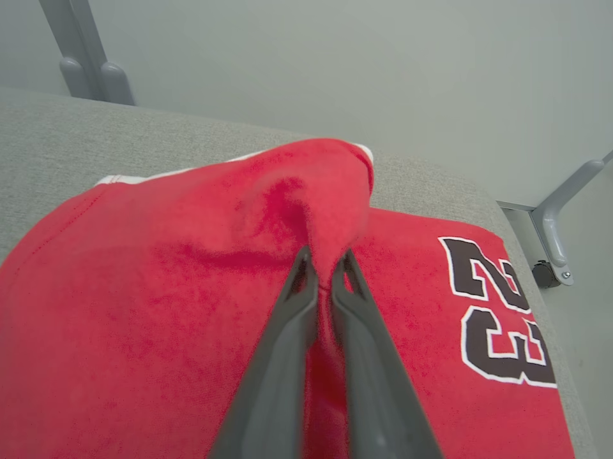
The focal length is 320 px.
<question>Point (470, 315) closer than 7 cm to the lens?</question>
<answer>no</answer>
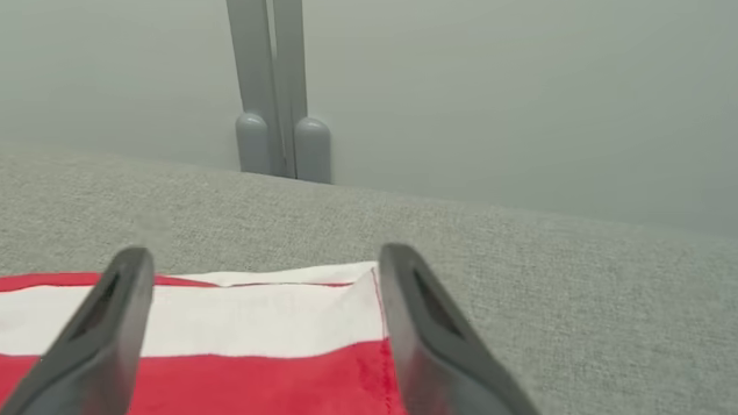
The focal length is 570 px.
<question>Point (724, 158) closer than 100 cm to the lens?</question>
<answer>yes</answer>
